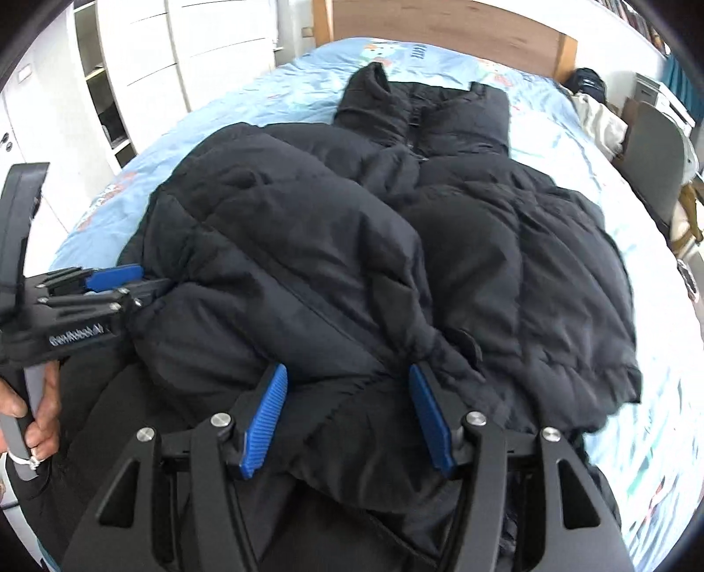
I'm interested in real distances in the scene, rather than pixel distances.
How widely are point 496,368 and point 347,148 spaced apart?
262 millimetres

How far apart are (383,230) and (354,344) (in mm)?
54

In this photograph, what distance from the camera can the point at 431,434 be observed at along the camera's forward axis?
79 mm

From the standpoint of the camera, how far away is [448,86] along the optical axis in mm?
688

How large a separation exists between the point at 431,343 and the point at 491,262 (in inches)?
2.61

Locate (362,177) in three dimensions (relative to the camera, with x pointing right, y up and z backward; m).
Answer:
(0.014, 0.118, -0.251)

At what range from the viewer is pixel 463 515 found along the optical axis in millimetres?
41

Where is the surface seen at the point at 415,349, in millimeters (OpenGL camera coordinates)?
(30, -23, -116)

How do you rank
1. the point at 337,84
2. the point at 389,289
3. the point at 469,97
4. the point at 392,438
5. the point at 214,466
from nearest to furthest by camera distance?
the point at 214,466, the point at 392,438, the point at 389,289, the point at 469,97, the point at 337,84

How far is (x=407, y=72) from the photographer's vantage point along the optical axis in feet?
2.616

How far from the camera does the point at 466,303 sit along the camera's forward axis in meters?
0.141

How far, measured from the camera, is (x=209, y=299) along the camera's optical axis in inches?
4.65

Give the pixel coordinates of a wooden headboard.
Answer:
[440,22]

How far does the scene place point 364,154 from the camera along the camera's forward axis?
26.5 centimetres

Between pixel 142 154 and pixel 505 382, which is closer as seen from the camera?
pixel 505 382

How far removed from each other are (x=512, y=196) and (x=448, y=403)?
16.4 centimetres

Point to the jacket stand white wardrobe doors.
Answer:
(211, 48)

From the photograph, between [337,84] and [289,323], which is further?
[337,84]

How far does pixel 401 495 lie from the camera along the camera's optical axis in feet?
0.278
